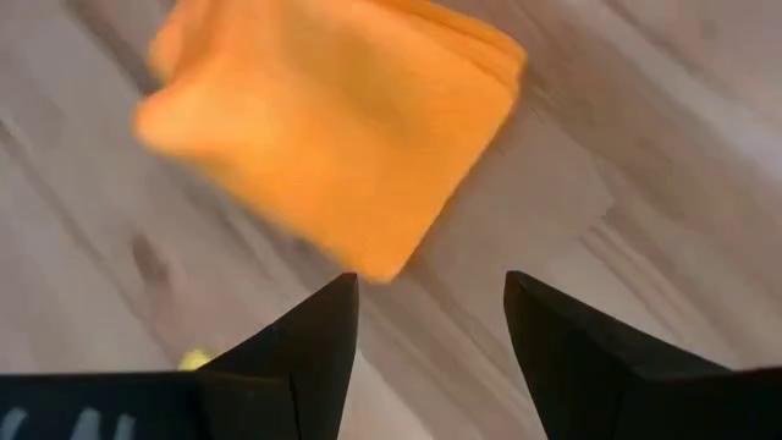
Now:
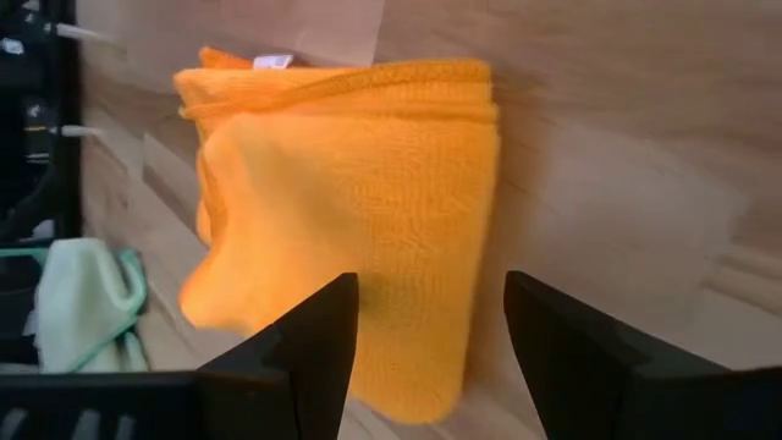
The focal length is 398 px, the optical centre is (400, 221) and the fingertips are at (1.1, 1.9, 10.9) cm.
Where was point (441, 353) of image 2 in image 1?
[400, 246]
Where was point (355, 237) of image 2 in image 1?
[391, 131]
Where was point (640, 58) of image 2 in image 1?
[606, 102]
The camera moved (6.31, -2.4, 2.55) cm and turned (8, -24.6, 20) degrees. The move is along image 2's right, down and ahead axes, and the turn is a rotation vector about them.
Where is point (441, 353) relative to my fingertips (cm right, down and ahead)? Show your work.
Match in image 1: (400, 246)
Lens distortion: small
Without the rotation = (400, 246) rotated by (-8, 24.6, -20) degrees = (601, 274)
Disparity in x = 601 - 441 = 160 px
Pixels from centre = 601 - 400 = 201 px
Depth = (focal length × move right - pixels from centre × move ahead) / disparity = (398 × 6.31 - 201 × 2.55) / 160 = (2511.38 - 512.55) / 160 = 1998.83 / 160 = 12.5 cm
Right of the camera = (x - centre x) × depth / focal length = (441 - 400) × 12.5 / 398 = 1.3 cm
Down from the camera = (y - centre y) × depth / focal length = (353 - 221) × 12.5 / 398 = 4.1 cm
Offset = (right, down, depth) - fingertips = (1.3, 4.1, 12.5) - (1.1, 1.9, 10.9) = (0.2, 2.2, 1.6) cm
Would closing now pinch that exact spot? no
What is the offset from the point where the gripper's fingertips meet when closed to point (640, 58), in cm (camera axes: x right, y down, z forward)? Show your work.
Match in image 1: (606, 102)
Lens distortion: small
Without the rotation = (606, 102) rotated by (-8, 24.6, -20) degrees = (807, 10)
Disparity in x = 807 - 640 = 167 px
Pixels from centre = 807 - 400 = 407 px
Depth = (focal length × move right - pixels from centre × move ahead) / disparity = (398 × 6.31 - 407 × 2.55) / 167 = (2511.38 - 1037.85) / 167 = 1473.53 / 167 = 8.8 cm
Right of the camera = (x - centre x) × depth / focal length = (640 - 400) × 8.8 / 398 = 5.3 cm
Down from the camera = (y - centre y) × depth / focal length = (58 - 221) × 8.8 / 398 = -3.6 cm
Offset = (right, down, depth) - fingertips = (5.3, -3.6, 8.8) - (1.1, 1.9, 10.9) = (4.2, -5.5, -2.1) cm
Would closing now pinch that exact spot? no
